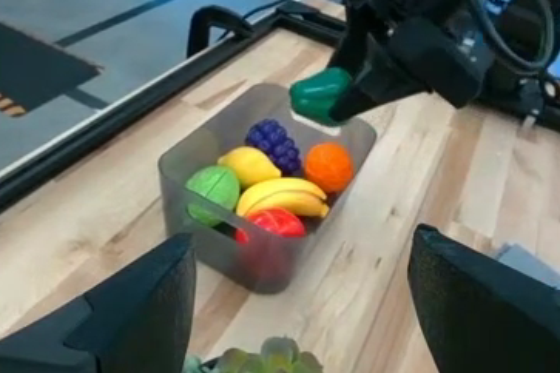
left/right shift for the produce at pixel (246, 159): 2 cm to the left
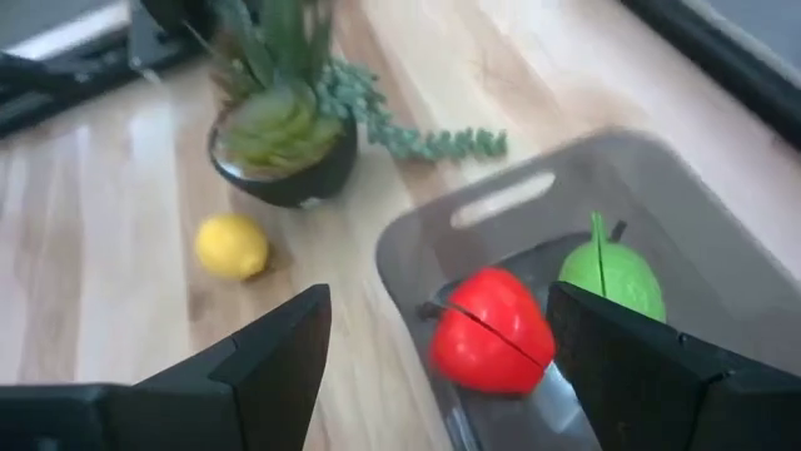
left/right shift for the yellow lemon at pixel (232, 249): 12 cm to the left
